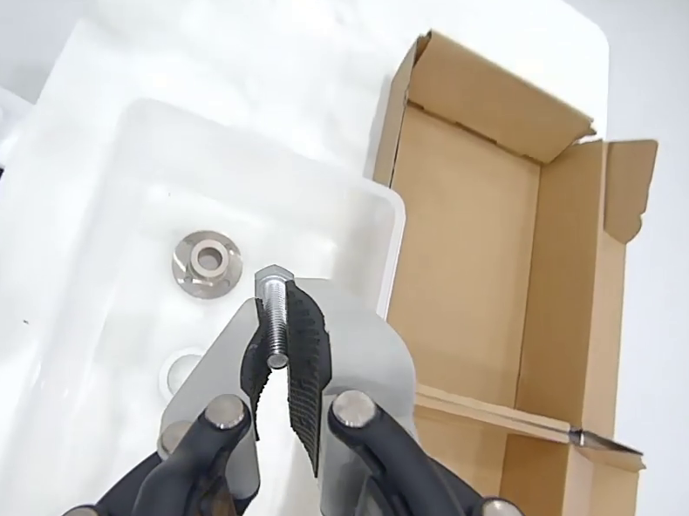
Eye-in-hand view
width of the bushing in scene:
55mm
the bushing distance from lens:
338mm
